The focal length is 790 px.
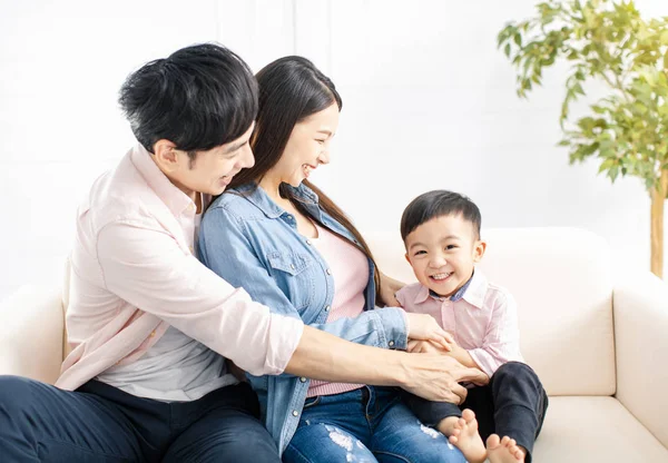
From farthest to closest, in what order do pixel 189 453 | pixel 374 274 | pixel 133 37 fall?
pixel 133 37
pixel 374 274
pixel 189 453

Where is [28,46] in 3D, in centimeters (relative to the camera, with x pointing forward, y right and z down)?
(314, -121, -73)

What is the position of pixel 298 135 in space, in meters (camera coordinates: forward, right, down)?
(1.77, -0.08, -0.22)

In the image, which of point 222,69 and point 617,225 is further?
point 617,225

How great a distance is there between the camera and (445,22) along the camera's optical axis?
3283mm

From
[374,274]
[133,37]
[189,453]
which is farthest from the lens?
[133,37]

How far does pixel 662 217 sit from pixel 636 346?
129cm

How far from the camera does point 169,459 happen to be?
1.56 m

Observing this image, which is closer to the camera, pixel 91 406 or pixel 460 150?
pixel 91 406

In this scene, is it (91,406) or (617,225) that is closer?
(91,406)

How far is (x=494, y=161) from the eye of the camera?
3.39 metres

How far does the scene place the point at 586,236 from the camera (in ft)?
7.14

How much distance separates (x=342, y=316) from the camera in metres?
1.85

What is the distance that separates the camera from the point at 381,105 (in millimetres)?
3320

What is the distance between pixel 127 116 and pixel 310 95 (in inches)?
16.2

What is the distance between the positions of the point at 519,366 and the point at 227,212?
0.74m

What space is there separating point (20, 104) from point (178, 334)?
6.23ft

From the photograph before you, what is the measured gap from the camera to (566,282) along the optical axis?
2.11 meters

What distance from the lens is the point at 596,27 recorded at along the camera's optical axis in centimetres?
293

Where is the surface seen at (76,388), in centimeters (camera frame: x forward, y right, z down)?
(165, -54, 33)

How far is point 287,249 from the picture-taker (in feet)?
5.80

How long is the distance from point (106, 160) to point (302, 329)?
1.92 meters

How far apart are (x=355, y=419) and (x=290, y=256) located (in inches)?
15.2
